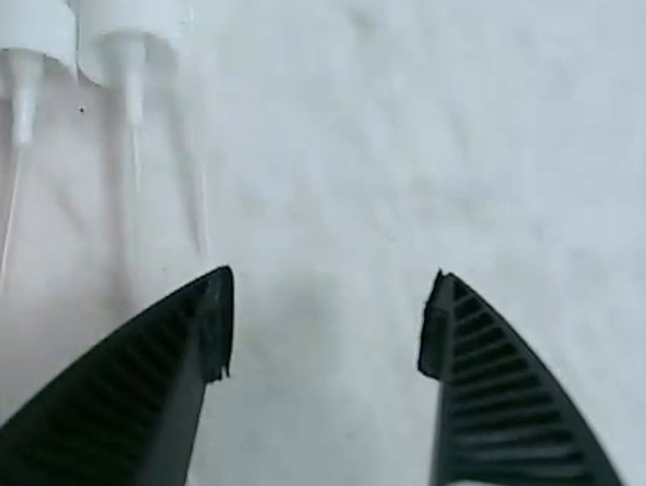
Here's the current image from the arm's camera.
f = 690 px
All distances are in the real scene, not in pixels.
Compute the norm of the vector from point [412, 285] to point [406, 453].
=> 2 inches.
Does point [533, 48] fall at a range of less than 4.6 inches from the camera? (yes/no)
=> No.
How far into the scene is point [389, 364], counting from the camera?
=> 8 inches.
